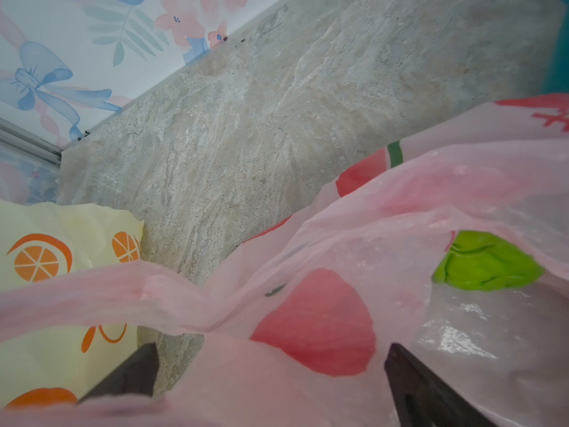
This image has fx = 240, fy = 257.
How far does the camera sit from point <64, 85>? Point <64, 85> sits about 394 millimeters away.
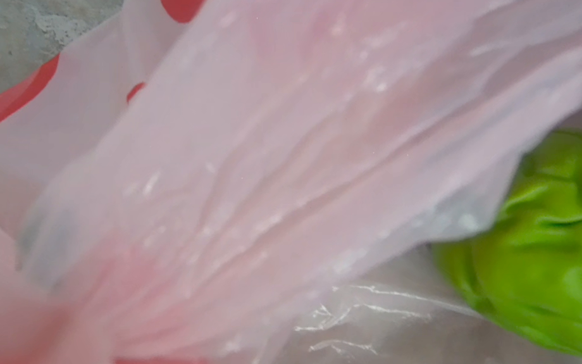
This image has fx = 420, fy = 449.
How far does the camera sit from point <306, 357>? Point <306, 357> sits about 178 millimeters away.
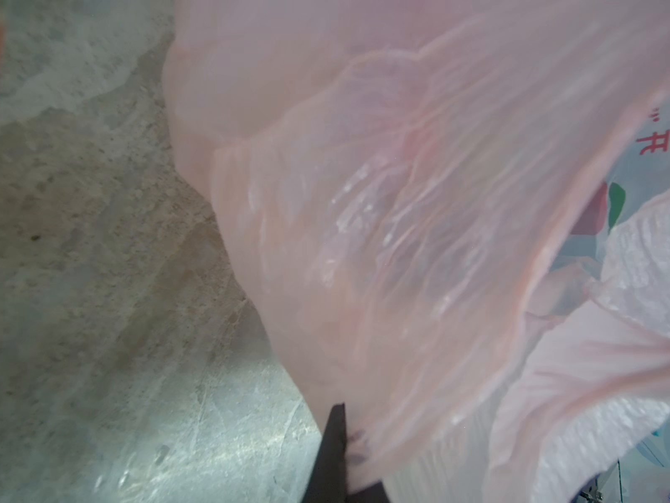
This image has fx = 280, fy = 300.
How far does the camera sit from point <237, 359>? Point <237, 359> sits about 141 millimeters away.
